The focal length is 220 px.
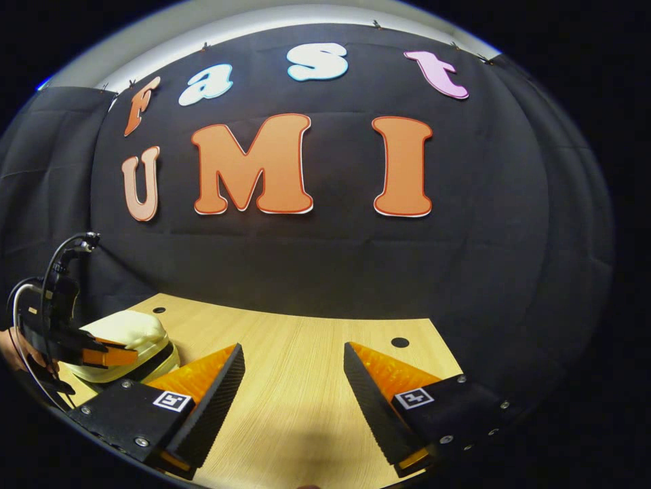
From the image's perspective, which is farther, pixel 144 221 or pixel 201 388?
pixel 144 221

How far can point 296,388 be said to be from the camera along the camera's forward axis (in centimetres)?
35.8

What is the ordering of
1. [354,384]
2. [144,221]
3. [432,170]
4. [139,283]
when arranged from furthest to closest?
[139,283] → [144,221] → [432,170] → [354,384]

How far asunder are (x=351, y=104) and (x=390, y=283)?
573 mm

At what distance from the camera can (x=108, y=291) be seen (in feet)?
1.830

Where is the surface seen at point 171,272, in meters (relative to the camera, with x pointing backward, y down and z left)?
(-0.649, 0.116, 0.562)

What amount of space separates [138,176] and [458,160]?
103.9 centimetres

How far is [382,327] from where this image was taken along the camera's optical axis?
630 millimetres

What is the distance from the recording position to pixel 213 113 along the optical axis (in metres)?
0.478

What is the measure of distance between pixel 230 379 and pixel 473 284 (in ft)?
2.445

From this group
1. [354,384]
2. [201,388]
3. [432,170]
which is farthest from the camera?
[432,170]

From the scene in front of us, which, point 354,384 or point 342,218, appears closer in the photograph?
point 354,384

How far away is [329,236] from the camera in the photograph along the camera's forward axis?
576mm

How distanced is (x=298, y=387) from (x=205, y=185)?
63.9 cm

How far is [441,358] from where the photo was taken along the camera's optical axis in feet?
1.475

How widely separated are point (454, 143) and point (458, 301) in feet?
1.807

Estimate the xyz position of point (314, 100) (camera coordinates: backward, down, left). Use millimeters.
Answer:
(-458, -433, 9)

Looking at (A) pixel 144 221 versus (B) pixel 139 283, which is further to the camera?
(B) pixel 139 283

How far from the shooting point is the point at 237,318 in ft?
2.045

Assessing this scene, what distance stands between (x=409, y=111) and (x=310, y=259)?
0.552 metres

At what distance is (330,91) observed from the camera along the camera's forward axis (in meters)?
0.448

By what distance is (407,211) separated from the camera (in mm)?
540

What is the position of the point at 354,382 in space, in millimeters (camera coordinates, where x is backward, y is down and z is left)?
(-119, 104, -24)
